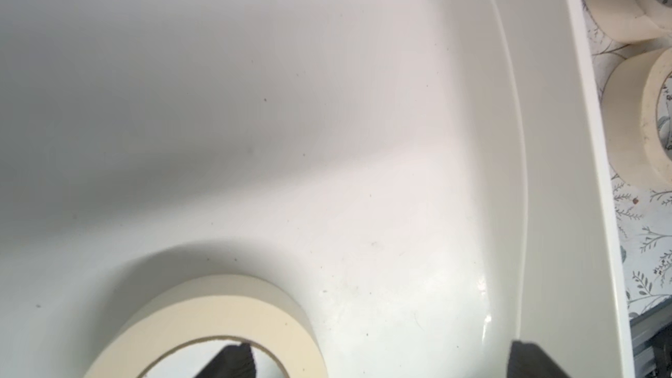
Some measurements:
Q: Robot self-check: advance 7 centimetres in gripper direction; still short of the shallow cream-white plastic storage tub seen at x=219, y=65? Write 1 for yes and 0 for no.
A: 1
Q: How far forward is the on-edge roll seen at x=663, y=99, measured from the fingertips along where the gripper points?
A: Approx. 23.1 centimetres.
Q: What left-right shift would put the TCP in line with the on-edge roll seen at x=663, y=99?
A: 25.0 centimetres to the right, roughly.
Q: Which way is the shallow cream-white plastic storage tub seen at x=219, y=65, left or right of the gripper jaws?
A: Left.
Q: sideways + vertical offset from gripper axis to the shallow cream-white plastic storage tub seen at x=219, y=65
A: Move 8.9 centimetres to the left and 4.6 centimetres up.
